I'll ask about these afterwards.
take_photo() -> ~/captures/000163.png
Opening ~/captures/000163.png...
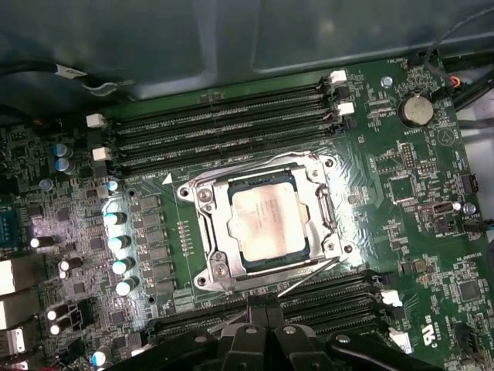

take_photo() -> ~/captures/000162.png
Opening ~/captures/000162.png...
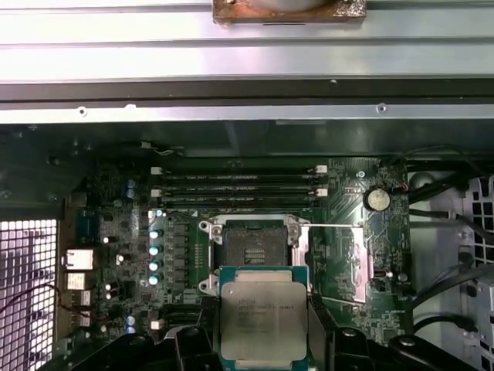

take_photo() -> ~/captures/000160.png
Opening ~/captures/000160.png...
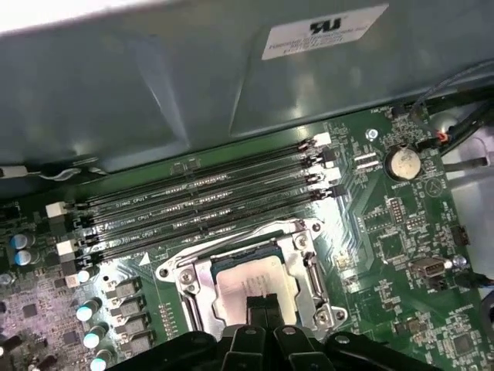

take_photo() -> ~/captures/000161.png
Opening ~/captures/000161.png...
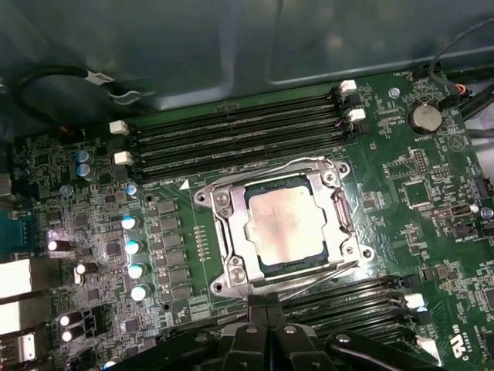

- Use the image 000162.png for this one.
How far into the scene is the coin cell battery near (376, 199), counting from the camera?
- 27.8 cm
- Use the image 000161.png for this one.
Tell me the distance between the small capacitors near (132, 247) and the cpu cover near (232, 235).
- 5.9 cm
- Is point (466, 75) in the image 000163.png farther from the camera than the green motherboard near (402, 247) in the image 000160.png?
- yes
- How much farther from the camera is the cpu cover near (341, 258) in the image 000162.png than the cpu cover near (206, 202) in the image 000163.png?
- 9.4 cm
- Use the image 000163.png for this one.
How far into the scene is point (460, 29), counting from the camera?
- 19.3 cm
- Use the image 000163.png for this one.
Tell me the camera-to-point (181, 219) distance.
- 19.0 cm
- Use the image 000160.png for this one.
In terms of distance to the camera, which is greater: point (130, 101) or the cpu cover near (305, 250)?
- the cpu cover near (305, 250)
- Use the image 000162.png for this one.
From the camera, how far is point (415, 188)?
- 29.8 cm
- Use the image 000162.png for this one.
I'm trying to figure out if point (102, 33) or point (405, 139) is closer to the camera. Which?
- point (405, 139)
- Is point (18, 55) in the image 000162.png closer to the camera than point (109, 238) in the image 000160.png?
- no
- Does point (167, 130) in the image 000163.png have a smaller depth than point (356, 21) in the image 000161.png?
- no
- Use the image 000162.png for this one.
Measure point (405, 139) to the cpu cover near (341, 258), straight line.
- 11.9 cm
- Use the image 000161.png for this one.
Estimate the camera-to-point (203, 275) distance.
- 18.4 cm
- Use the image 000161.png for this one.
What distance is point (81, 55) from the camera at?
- 14.5 cm
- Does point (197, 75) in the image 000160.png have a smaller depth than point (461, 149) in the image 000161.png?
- yes
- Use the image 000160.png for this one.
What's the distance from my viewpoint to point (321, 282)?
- 18.2 cm
